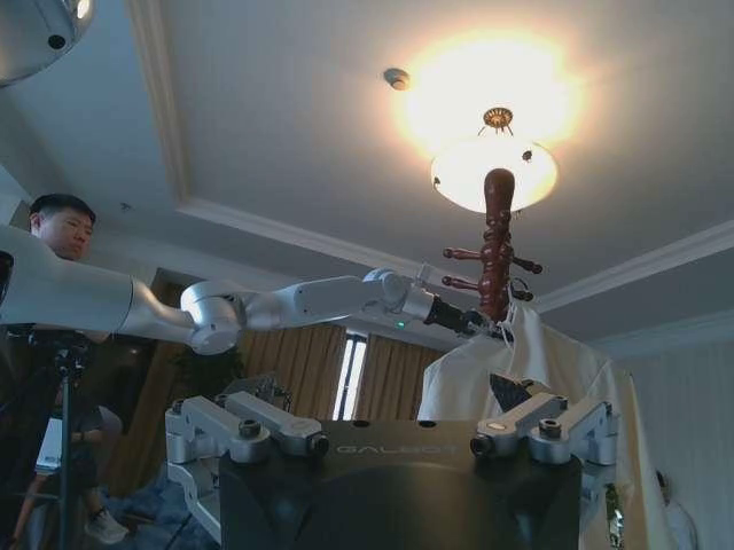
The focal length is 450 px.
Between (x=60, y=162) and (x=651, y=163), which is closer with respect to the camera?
(x=651, y=163)

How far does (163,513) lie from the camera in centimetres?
335.3

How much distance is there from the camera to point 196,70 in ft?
7.606

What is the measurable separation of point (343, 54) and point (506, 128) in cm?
88.1

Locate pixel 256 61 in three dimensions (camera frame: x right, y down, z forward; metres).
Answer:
(-0.518, -1.067, 2.181)

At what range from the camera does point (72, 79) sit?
2.432 m

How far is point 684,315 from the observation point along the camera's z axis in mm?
3746

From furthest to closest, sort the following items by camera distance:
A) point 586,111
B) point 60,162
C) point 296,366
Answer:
point 296,366, point 60,162, point 586,111

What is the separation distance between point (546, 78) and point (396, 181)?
1.163 m

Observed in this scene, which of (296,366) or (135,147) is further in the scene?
(296,366)

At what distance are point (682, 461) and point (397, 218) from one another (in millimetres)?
3096

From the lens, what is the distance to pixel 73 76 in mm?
2401

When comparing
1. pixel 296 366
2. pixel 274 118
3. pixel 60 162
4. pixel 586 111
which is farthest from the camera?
pixel 296 366

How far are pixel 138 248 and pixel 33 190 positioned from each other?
112.9 cm

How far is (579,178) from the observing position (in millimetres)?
2541

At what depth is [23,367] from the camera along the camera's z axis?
1513 millimetres

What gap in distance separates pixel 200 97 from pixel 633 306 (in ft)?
12.072

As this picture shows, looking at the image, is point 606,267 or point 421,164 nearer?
point 421,164

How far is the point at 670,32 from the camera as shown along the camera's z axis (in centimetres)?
166.0

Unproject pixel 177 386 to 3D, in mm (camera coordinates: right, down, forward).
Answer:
(-1915, 1122, 4621)

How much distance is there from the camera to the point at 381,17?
1829 mm

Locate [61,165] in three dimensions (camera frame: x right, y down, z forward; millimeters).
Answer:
(-2256, -850, 3326)

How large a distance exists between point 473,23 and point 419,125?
66.4cm
